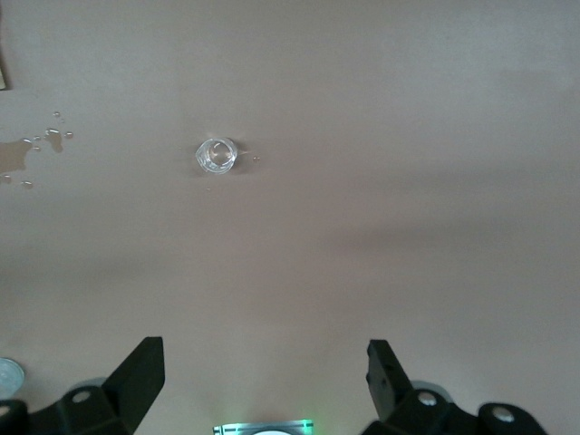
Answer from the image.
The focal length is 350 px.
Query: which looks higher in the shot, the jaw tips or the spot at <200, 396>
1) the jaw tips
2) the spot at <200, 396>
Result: 1)
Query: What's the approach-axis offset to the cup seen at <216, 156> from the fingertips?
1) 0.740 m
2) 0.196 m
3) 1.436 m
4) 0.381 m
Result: 4)
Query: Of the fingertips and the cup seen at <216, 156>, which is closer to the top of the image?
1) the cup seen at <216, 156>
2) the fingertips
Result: 1)
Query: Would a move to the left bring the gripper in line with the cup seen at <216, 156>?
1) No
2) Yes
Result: 2)
